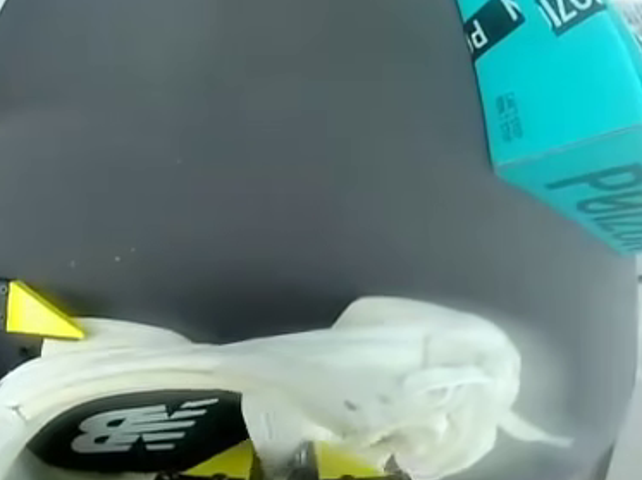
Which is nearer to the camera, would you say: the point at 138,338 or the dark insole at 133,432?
dark insole at 133,432
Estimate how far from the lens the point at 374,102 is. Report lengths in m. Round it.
0.25
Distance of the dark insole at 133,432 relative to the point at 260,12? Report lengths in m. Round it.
0.26
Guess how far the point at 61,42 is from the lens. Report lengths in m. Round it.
0.16
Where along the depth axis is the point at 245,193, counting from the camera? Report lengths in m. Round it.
0.20
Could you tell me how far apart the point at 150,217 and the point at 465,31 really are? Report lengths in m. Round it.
0.36
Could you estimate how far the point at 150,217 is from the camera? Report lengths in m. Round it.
0.17
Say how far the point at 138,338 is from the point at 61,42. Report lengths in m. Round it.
0.19
